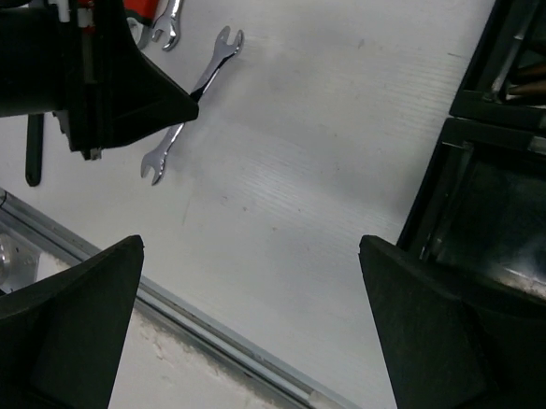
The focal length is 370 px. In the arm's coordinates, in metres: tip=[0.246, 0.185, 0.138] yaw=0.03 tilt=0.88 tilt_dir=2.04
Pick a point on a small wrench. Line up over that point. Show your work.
Small wrench: pixel (175, 7)
Going straight down, the gripper lands at: (340, 205)
Offset right in the picture ≈ -0.148 m
Offset up in the picture ≈ 0.173 m
Picture right, in the arm's axes = (cos(yaw), sin(yaw)) = (cos(0.03), sin(0.03)) = (1.000, 0.030)
Picture up, in the arm's axes = (-sin(yaw), cos(yaw)) = (-0.030, 1.000)
Move = offset right · picture right + offset up · picture up = -0.148 · (1.000, 0.030) + 0.173 · (-0.030, 1.000) = (-0.153, 0.169) m
New position = tip + move = (0.246, 0.185) + (-0.153, 0.169) = (0.093, 0.354) m
Length of the move = √((-0.153)² + 0.169²) = 0.228 m
Already lined up (within 0.02 m)? 0.228 ≥ 0.02, so no
